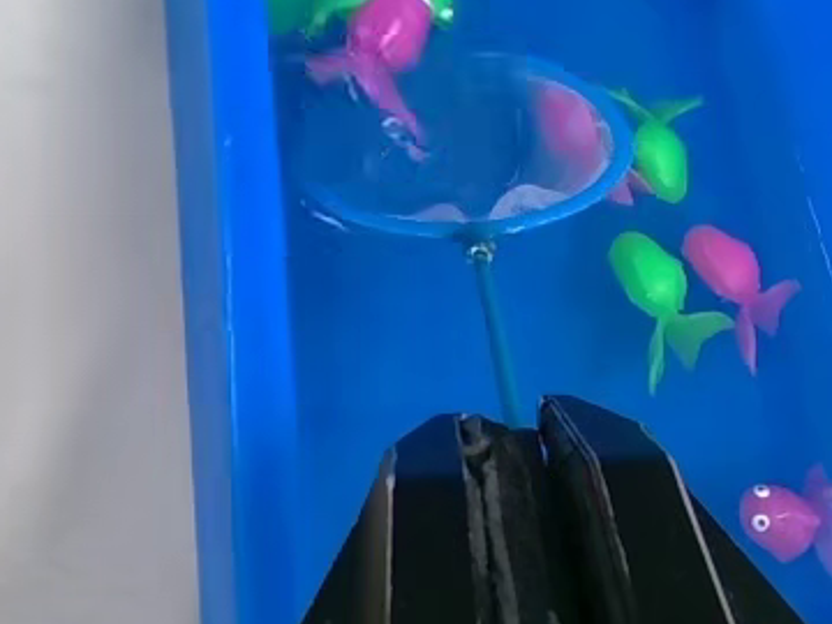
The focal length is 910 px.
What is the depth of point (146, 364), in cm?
18.3
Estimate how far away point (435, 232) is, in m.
0.200
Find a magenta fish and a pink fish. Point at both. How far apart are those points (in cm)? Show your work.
Magenta fish: pixel (389, 31), depth ~ 23.2 cm
Pink fish: pixel (789, 523), depth ~ 21.2 cm
Offset across the image ~ 15.5 cm
Depth offset = 23.2 - 21.2 = 2.0 cm
Straight-line distance = sqrt(offset across the image**2 + depth offset**2) = sqrt(15.5**2 + 2.0**2) = 15.6 cm
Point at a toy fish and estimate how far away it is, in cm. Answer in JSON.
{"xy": [655, 285], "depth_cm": 20.1}
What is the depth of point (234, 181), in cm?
12.7
